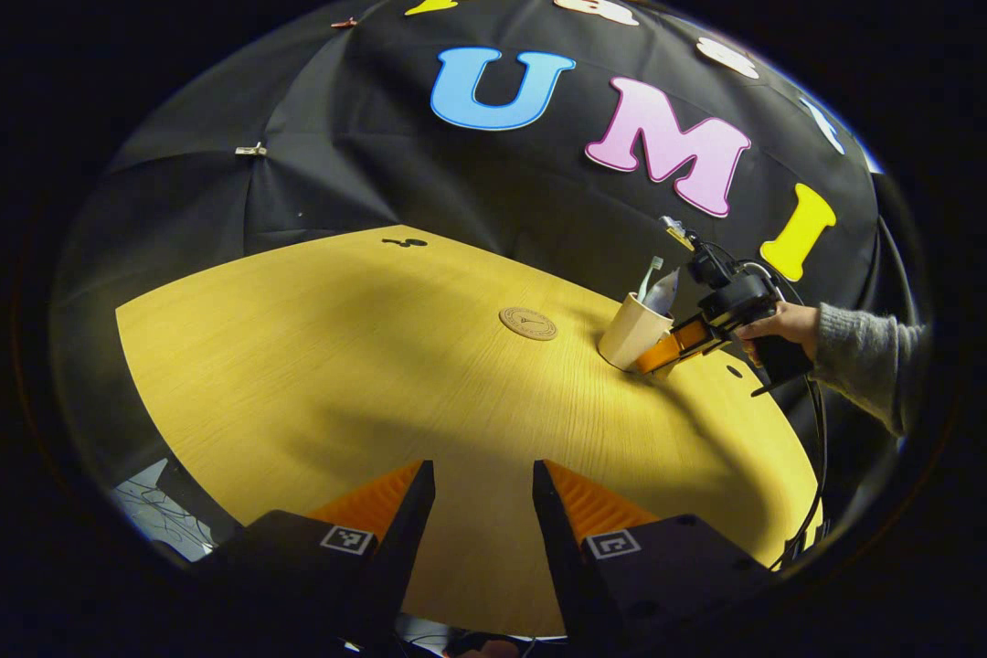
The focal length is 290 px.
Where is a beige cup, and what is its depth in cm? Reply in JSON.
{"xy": [639, 327], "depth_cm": 34.6}
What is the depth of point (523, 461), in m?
0.21
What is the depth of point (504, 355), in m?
0.34
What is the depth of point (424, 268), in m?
0.51
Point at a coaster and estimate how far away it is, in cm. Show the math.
Position in the image: (525, 321)
Edges: (502, 310), (555, 336)
Apparent size = sqrt((555 - 502)**2 + (336 - 310)**2) = 59 px
Physical size ~ 9.2 cm
Distance from the camera = focal length * physical size / apparent size = 290 * 9.2 / 59 = 45.2 cm
